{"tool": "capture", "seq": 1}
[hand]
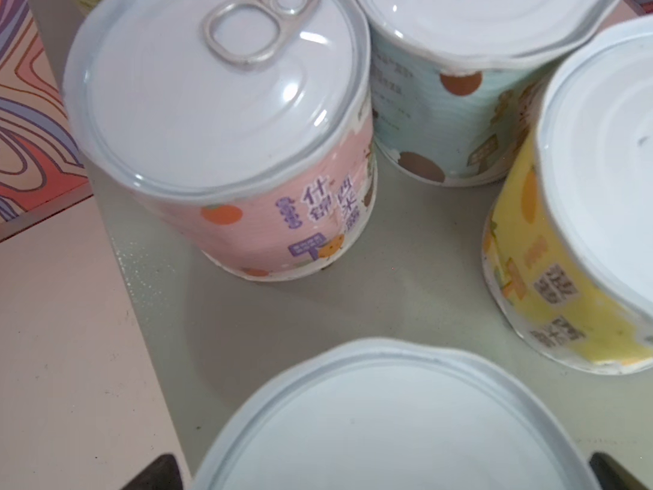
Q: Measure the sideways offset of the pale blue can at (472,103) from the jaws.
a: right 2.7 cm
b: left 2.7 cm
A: a: right 2.7 cm
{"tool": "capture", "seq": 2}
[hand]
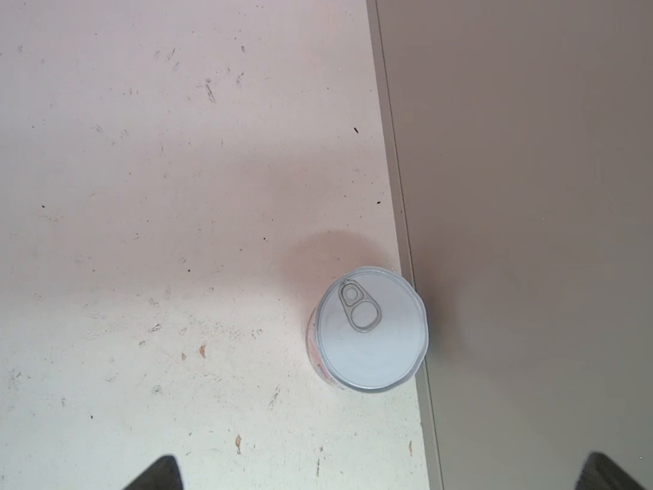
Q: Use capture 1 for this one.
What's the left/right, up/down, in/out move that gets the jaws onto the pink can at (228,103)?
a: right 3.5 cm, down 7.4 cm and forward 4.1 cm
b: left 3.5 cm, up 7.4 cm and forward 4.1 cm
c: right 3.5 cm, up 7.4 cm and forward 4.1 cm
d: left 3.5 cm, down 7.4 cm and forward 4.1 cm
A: b: left 3.5 cm, up 7.4 cm and forward 4.1 cm
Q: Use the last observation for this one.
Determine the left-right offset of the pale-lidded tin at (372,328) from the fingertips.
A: left 0.1 cm
